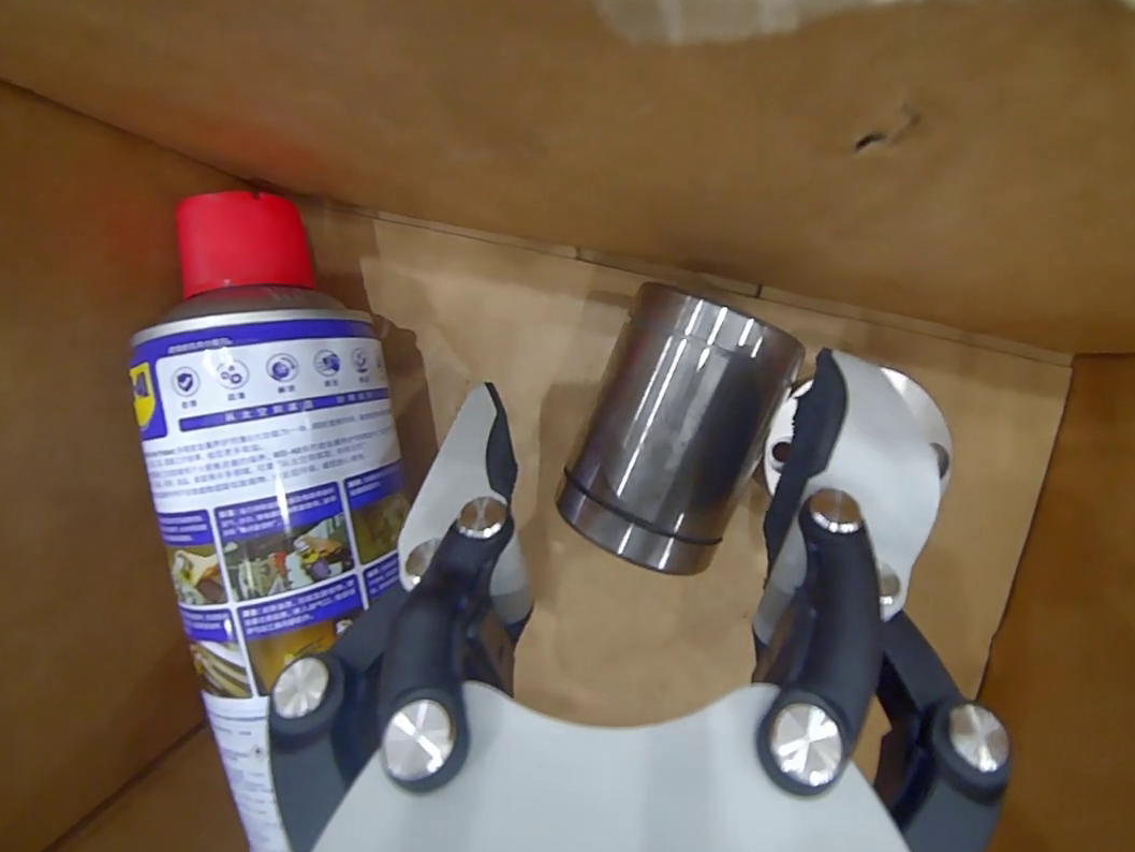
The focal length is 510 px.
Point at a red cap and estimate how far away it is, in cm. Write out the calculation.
Location: (231, 236)
Endpoints: (240, 191), (248, 284)
Apparent span = √((248 − 240)² + (284 − 191)²) = 93 px
Real span ≈ 2.7 cm
Distance from the camera = focal length × real span / apparent span = 510 × 2.7 / 93 = 14.8 cm
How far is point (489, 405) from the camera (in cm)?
11.2
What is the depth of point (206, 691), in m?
0.132
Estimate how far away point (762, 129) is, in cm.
6.3
